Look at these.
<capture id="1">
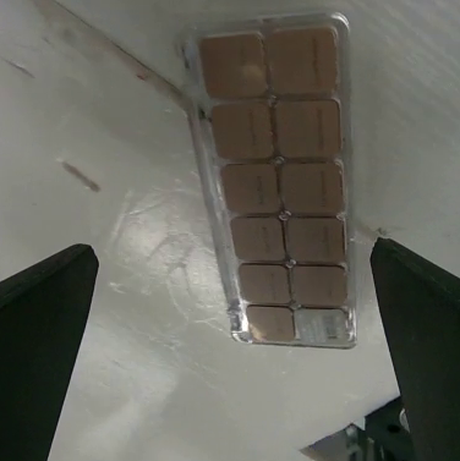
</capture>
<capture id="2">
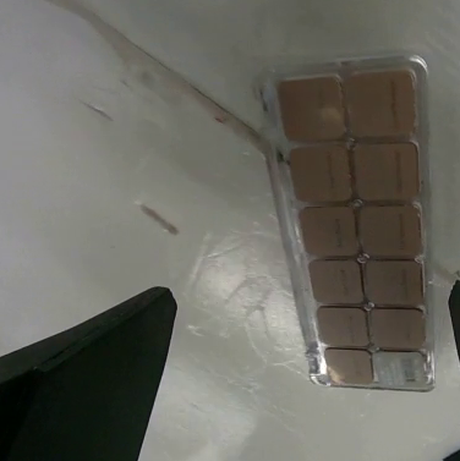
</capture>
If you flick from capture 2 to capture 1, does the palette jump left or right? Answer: left
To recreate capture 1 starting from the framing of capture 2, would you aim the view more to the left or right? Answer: right
